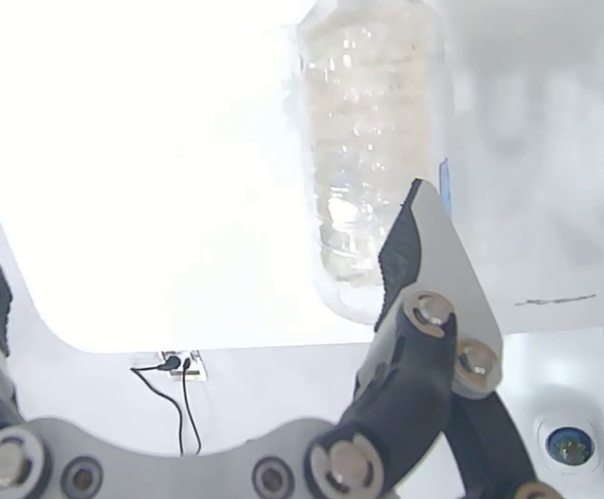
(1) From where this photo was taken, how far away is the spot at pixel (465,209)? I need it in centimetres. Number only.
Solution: 26.4
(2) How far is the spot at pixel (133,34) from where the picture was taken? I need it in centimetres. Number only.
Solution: 24.5
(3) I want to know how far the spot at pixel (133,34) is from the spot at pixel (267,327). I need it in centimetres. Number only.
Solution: 21.0
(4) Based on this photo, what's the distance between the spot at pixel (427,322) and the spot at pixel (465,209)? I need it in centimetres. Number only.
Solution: 18.3
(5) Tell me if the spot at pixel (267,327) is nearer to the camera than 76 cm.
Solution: yes
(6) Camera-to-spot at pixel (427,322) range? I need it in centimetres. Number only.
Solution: 9.6
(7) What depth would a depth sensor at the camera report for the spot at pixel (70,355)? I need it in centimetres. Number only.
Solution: 125.1
